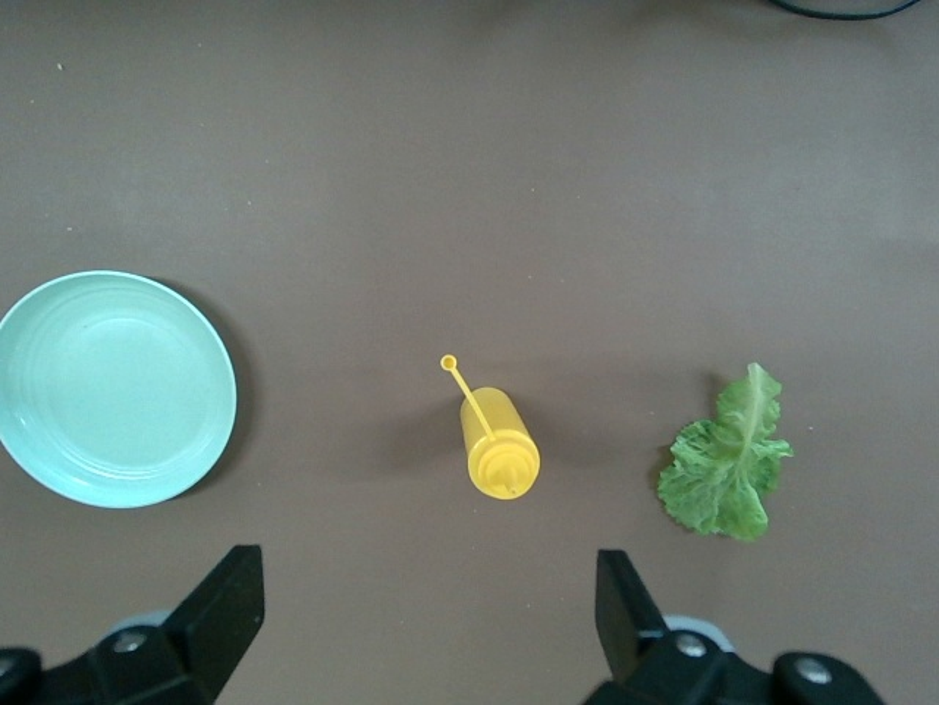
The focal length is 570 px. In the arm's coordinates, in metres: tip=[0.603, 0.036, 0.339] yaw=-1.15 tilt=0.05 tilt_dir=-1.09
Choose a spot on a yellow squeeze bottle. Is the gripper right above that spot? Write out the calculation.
Yellow squeeze bottle: at (499, 448)
Going straight down, the gripper lands at: (437, 379)
Error right in the image: about 0.039 m
Error up in the image: about -0.022 m
Image right, in the arm's axes = (cos(yaw), sin(yaw)) = (cos(-1.15), sin(-1.15)) = (0.408, -0.913)
Image up, in the arm's axes = (-sin(yaw), cos(yaw)) = (0.913, 0.408)
Move = error right * image right + error up * image up = 0.039 * (0.408, -0.913) + (-0.022) * (0.913, 0.408) = (-0.004, -0.045) m
New position = tip + move = (0.603, 0.036) + (-0.004, -0.045) = (0.599, -0.009) m
Distance to move = sqrt((-0.004)^2 + (-0.045)^2) = 0.045 m
Lined up (within 0.02 m)? 0.045 >= 0.02, so no
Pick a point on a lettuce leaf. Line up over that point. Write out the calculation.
Lettuce leaf: at (731, 463)
Going straight down, the gripper lands at: (437, 379)
Error right in the image: about 0.263 m
Error up in the image: about -0.078 m
Image right, in the arm's axes = (cos(yaw), sin(yaw)) = (cos(-1.15), sin(-1.15)) = (0.408, -0.913)
Image up, in the arm's axes = (-sin(yaw), cos(yaw)) = (0.913, 0.408)
Move = error right * image right + error up * image up = 0.263 * (0.408, -0.913) + (-0.078) * (0.913, 0.408) = (0.036, -0.272) m
New position = tip + move = (0.603, 0.036) + (0.036, -0.272) = (0.639, -0.236) m
Distance to move = sqrt(0.036^2 + (-0.272)^2) = 0.274 m
Lined up already (within 0.02 m)? 0.274 >= 0.02, so no
